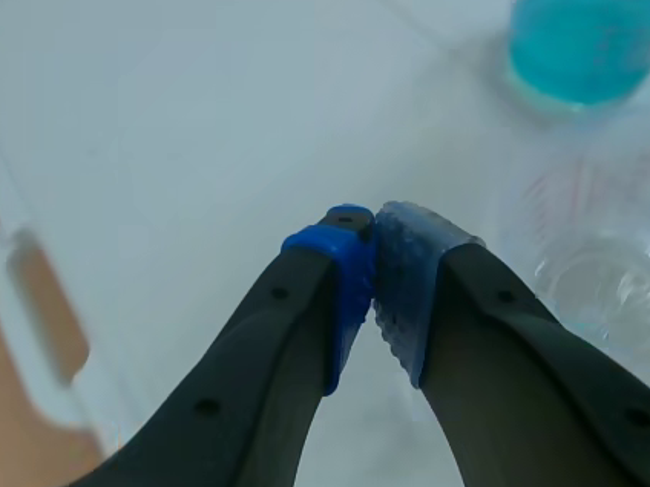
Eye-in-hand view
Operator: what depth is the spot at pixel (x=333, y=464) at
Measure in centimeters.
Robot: The spot at pixel (x=333, y=464) sits about 26.5 cm away.
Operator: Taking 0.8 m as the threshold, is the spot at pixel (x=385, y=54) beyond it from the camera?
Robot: no
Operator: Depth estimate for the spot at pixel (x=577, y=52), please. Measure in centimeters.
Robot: Close to 27.8 cm.
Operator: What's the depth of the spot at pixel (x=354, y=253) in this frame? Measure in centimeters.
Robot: Looks like 11.5 cm.
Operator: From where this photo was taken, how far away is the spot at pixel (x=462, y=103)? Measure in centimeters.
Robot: Approximately 32.8 cm.
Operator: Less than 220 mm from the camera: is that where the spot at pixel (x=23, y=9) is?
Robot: no
